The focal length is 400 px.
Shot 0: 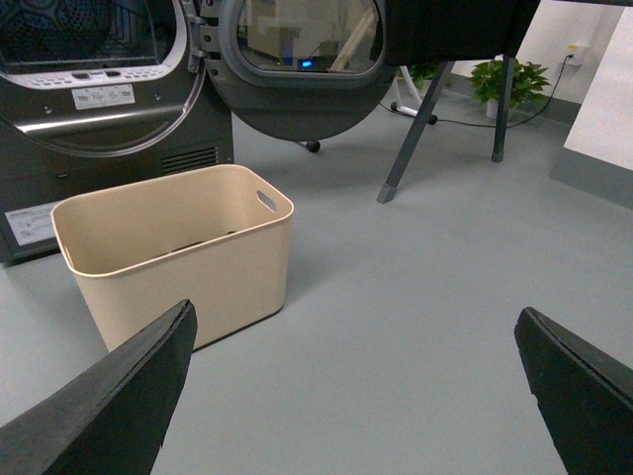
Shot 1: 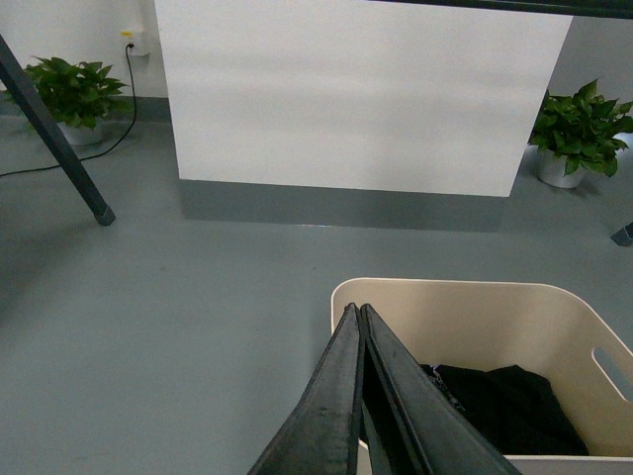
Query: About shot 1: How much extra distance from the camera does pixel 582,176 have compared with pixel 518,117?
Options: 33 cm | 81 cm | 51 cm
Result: 51 cm
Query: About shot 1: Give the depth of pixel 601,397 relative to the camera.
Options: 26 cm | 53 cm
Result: 53 cm
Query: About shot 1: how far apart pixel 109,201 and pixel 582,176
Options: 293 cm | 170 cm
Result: 170 cm
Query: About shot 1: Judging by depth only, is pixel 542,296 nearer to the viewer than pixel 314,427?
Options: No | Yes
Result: No
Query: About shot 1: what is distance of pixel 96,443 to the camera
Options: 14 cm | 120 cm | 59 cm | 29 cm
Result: 59 cm
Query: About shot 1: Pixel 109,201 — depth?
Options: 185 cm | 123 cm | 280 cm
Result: 123 cm
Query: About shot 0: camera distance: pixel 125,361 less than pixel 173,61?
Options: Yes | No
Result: Yes
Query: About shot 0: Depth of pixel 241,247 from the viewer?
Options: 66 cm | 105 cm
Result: 66 cm
